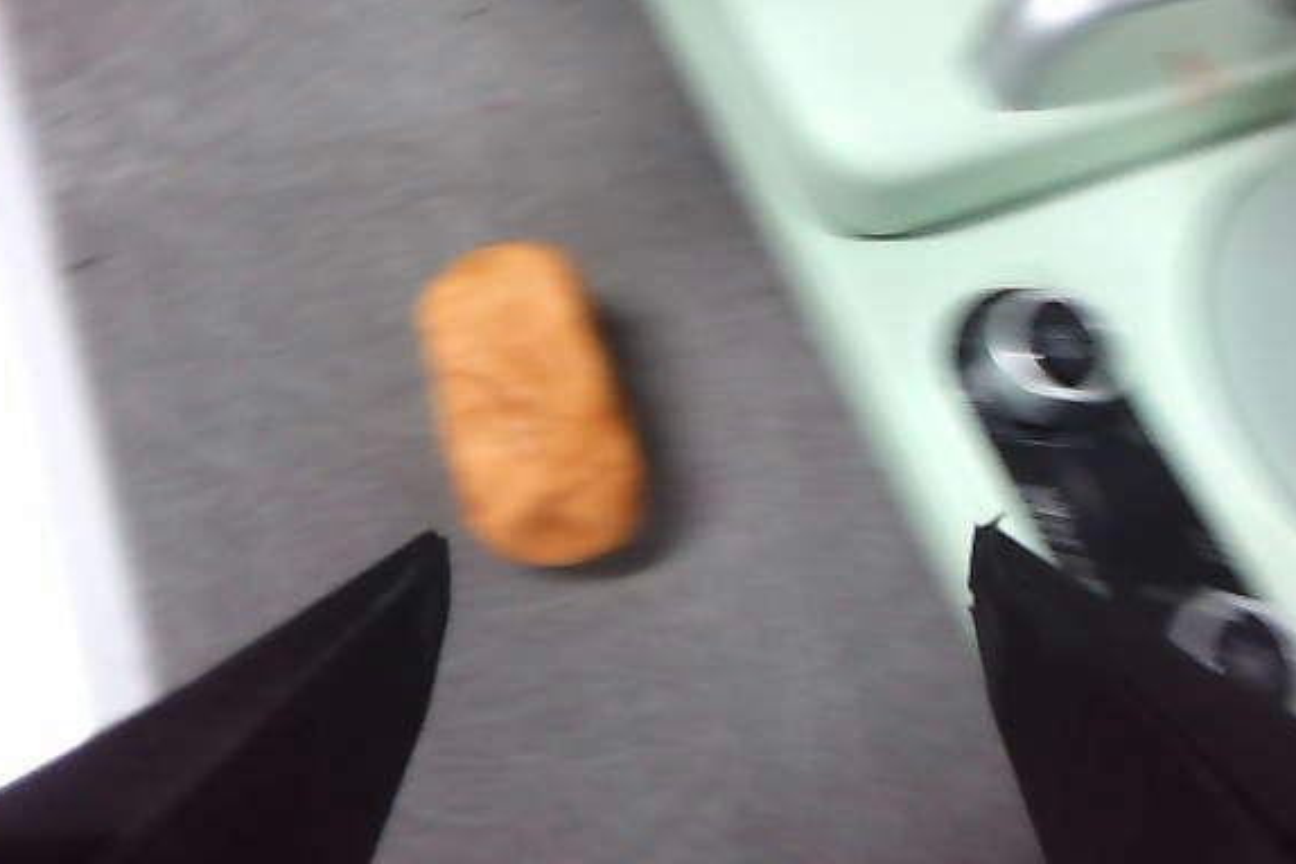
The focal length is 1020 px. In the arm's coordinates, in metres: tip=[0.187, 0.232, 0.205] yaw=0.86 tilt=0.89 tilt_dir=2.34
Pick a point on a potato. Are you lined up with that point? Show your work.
Potato: pixel (531, 404)
Where the gripper would land if lowered straight down: (632, 746)
Error right in the picture ≈ -0.033 m
Error up in the picture ≈ 0.077 m
Picture right, in the arm's axes = (cos(yaw), sin(yaw)) = (cos(0.86), sin(0.86)) = (0.652, 0.758)
Picture up, in the arm's axes = (-sin(yaw), cos(yaw)) = (-0.758, 0.652)
Move = error right * picture right + error up * picture up = -0.033 * (0.652, 0.758) + 0.077 * (-0.758, 0.652) = (-0.080, 0.025) m
Target = tip + move = (0.187, 0.232) + (-0.080, 0.025) = (0.107, 0.257) m
Length of the move = sqrt((-0.080)^2 + 0.025^2) = 0.084 m
Lined up (within 0.02 m)? 0.084 >= 0.02, so no
